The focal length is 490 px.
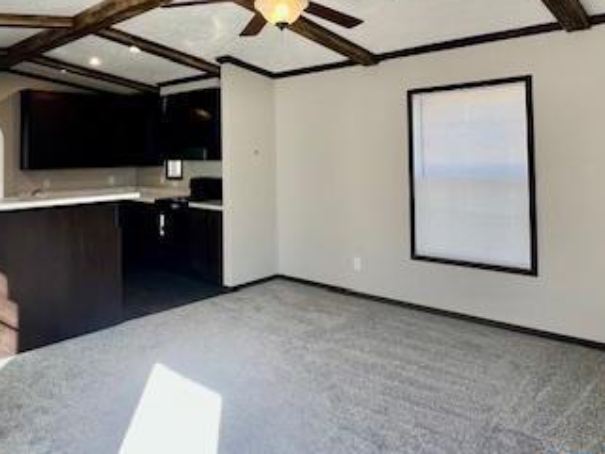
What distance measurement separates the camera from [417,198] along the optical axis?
186 inches

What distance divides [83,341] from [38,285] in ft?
1.91

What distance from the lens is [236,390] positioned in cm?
331

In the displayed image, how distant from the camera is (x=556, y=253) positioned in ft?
12.9

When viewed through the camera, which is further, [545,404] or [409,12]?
[409,12]

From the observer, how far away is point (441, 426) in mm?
2924

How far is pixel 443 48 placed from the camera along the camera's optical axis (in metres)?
4.24

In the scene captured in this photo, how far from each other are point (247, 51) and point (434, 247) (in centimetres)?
277

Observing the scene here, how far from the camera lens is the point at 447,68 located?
429cm

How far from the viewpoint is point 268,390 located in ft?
10.9

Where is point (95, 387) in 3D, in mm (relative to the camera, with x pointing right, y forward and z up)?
(-1335, 3382, -983)

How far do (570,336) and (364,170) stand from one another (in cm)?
224

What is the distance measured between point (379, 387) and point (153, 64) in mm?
4496

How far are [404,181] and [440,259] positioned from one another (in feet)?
2.55

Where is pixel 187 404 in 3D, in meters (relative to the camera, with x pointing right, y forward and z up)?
(-0.69, 3.16, -1.01)

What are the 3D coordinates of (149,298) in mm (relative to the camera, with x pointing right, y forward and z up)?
(-1598, 5333, -689)

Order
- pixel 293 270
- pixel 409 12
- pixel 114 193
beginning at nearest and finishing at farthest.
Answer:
pixel 409 12
pixel 114 193
pixel 293 270

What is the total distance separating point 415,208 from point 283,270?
6.47 ft

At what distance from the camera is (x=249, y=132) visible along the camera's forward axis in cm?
556

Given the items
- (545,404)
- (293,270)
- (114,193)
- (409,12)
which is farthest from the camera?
(293,270)

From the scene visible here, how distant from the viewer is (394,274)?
501 centimetres

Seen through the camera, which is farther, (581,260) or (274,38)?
(274,38)

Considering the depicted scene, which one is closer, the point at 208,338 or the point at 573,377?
the point at 573,377
